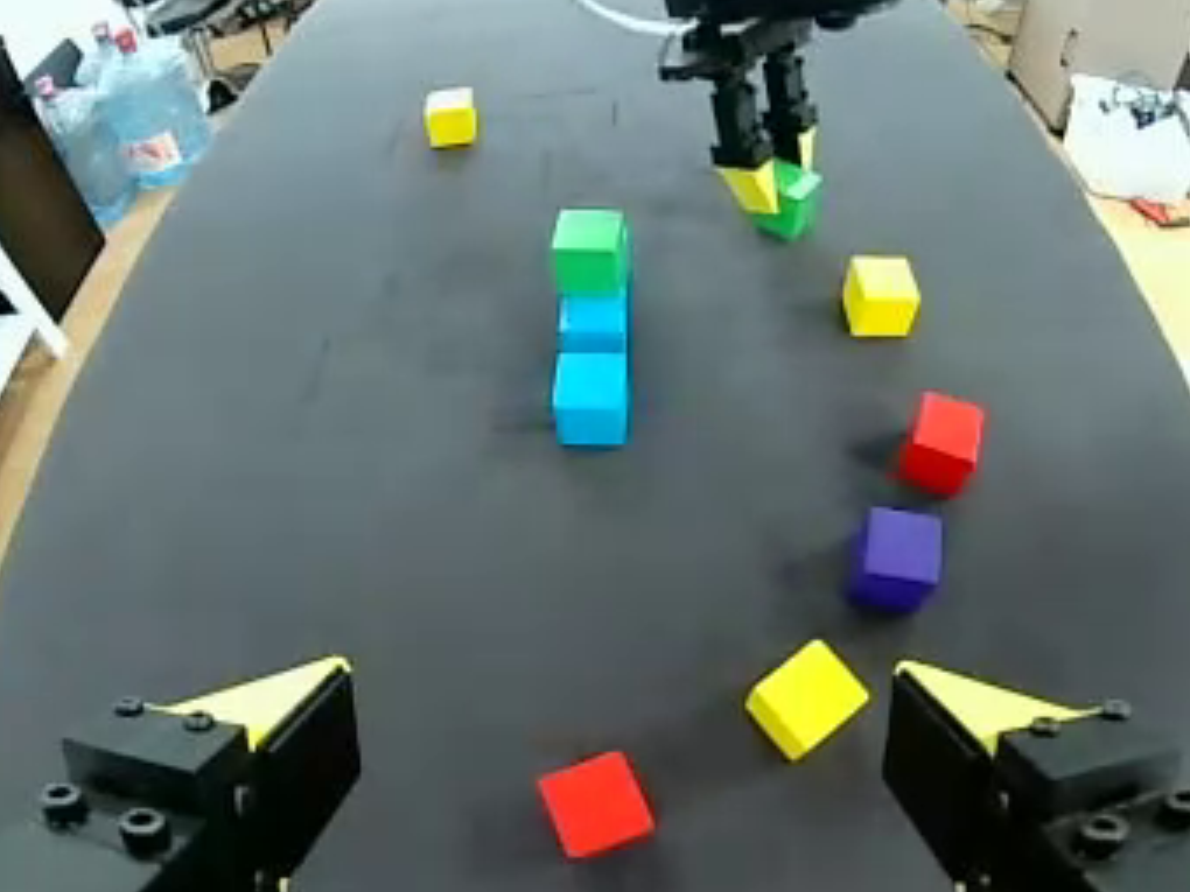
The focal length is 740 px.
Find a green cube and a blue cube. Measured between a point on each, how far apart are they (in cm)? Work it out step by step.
Green cube: pixel (589, 232), depth ≈ 33.4 cm
Blue cube: pixel (589, 379), depth ≈ 32.2 cm
Offset in the image plane ≈ 6.8 cm
Depth offset = 33.4 - 32.2 = 1.2 cm
Total distance = sqrt(offset in the image plane^2 + depth offset^2) = sqrt(6.8^2 + 1.2^2) = 6.9 cm
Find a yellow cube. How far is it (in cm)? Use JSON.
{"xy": [806, 694], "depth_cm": 23.6}
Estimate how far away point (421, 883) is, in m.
0.22
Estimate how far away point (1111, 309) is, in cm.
37.7
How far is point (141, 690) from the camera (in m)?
0.26
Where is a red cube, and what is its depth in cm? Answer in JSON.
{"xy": [596, 799], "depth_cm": 21.8}
